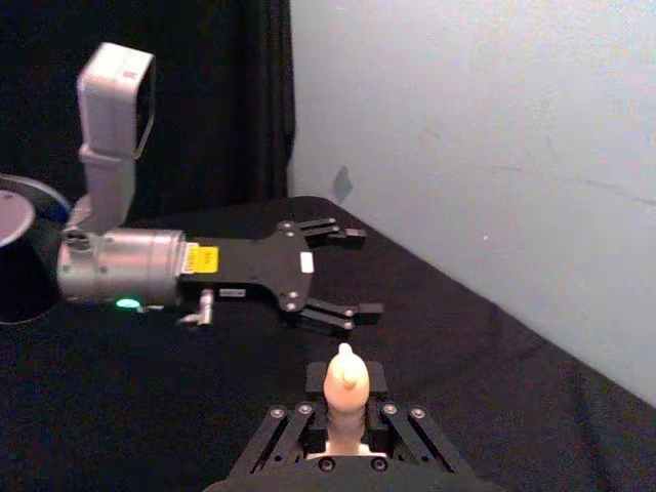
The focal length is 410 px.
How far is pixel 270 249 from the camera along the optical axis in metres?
0.313

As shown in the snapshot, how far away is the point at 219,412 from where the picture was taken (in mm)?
336

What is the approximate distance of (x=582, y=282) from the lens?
409 millimetres

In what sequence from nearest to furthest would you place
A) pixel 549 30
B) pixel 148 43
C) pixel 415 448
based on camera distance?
pixel 415 448 → pixel 549 30 → pixel 148 43

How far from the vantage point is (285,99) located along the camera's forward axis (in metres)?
0.856

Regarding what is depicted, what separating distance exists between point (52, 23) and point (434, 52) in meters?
0.636

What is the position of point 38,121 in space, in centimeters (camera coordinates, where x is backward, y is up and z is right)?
(-72.3, 22.6, -52.0)

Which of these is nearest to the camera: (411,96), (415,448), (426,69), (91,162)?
(415,448)

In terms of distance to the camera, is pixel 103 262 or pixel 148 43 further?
pixel 148 43

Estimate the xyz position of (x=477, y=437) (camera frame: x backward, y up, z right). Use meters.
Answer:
(-0.328, -0.156, 0.124)

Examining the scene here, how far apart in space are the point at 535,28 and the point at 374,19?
27.0 centimetres

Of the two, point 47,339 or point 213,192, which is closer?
point 47,339

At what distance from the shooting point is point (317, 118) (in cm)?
80.2

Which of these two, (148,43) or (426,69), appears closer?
(426,69)

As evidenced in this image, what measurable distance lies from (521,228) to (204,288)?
1.172 ft

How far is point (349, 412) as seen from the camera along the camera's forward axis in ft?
0.452

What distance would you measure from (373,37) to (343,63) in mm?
88

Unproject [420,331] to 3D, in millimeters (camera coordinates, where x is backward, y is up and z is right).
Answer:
(-450, -95, 106)

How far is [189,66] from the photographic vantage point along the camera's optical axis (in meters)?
0.798

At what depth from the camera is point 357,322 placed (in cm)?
29.7

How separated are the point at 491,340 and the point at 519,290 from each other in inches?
3.13

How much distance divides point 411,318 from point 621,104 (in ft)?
0.949

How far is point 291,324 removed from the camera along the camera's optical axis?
0.291 metres
